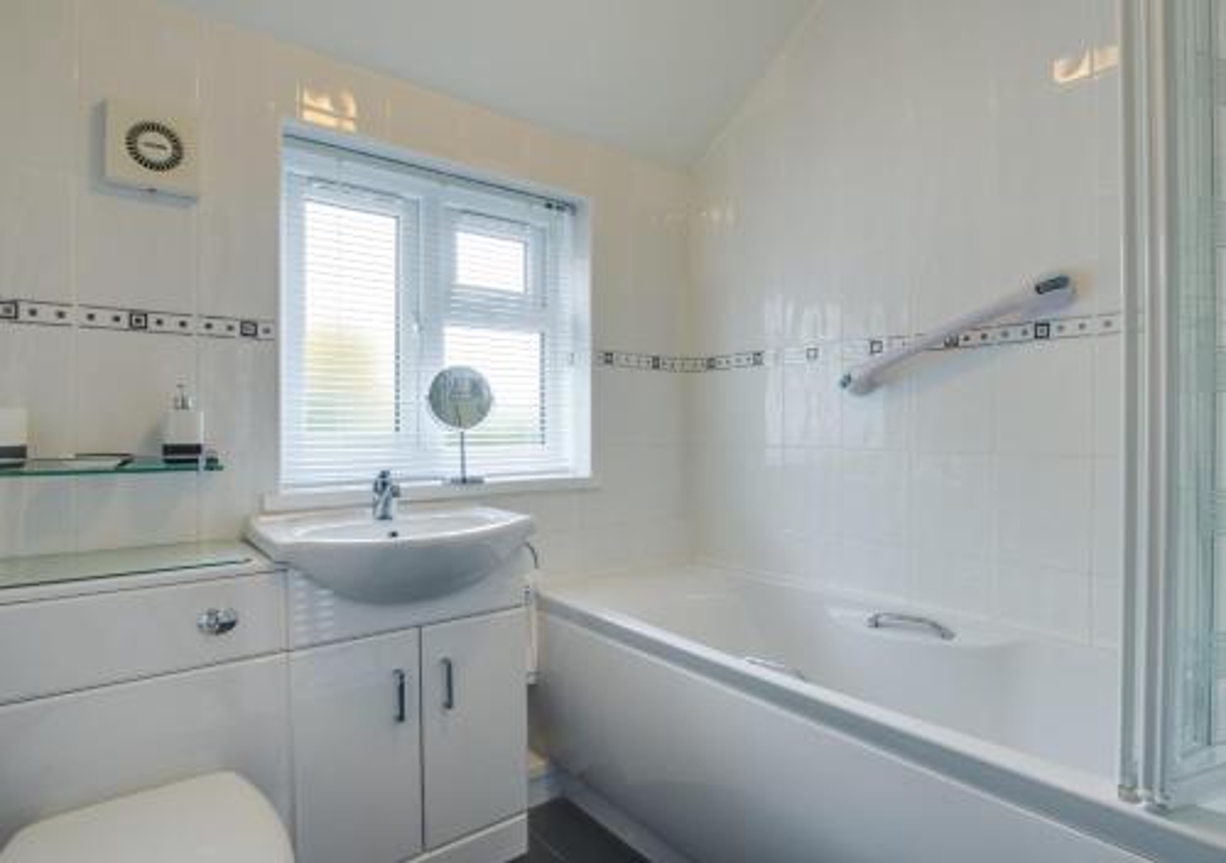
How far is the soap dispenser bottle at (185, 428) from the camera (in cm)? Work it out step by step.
Opposite edges: (183, 382), (182, 464)
Real span ≈ 18.7 cm
Span in the image = √((183 − 182)² + (464 − 382)²) = 82 px
Focal length ≈ 700 px
Distance = focal length × real span / span in the image = 700 × 18.7 / 82 = 159.6 cm
